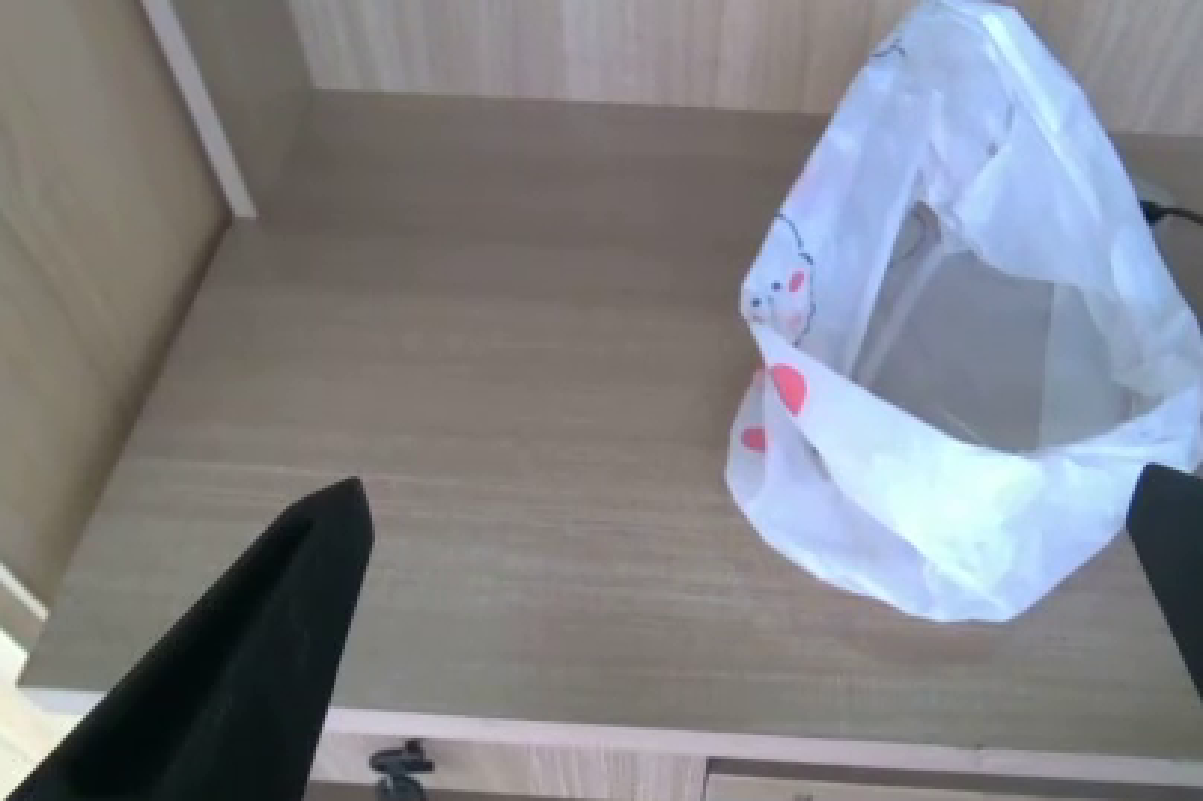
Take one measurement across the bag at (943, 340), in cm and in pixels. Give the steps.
True size ≈ 23.5 cm
Edges: (804, 169), (1107, 540)
Apparent size = sqrt((1107 - 804)^2 + (540 - 169)^2) = 479 px
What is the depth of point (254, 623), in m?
0.096
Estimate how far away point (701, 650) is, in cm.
45.7
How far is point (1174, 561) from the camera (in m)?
0.117
